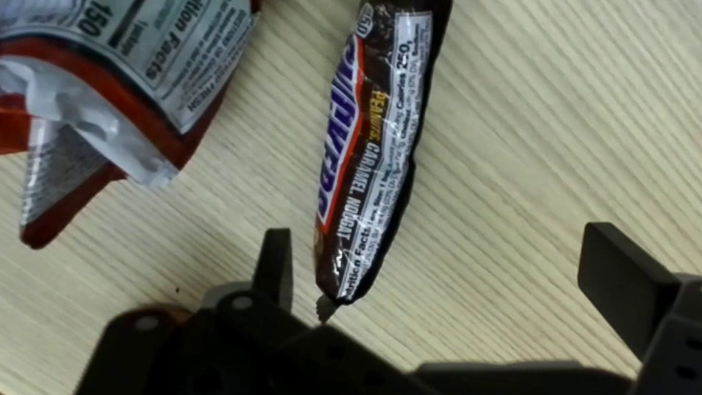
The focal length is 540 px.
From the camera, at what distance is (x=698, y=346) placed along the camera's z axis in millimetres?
92

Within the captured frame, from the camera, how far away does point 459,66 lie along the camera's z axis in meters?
0.21

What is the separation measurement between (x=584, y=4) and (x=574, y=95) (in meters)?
0.03

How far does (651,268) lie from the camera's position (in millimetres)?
129

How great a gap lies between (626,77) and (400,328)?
0.14m

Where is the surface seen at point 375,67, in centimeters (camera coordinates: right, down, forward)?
(0.8, -4.5, 18.6)

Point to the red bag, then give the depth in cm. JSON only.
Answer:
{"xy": [154, 37], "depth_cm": 15.1}

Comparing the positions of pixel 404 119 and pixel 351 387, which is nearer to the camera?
pixel 351 387

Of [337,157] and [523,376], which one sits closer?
[523,376]

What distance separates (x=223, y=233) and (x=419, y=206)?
8.7 cm

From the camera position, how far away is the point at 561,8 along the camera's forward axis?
200 millimetres

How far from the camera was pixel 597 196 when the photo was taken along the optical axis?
23.1 cm

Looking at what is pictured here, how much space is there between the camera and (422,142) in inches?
8.71

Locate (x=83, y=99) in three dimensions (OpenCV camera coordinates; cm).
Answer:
(-7.1, -2.6, 13.9)

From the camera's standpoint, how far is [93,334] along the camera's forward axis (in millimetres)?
260

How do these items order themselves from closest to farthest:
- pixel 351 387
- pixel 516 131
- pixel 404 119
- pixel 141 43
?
pixel 351 387 → pixel 141 43 → pixel 404 119 → pixel 516 131

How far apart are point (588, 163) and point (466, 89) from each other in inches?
2.40

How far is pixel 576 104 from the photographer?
0.21m
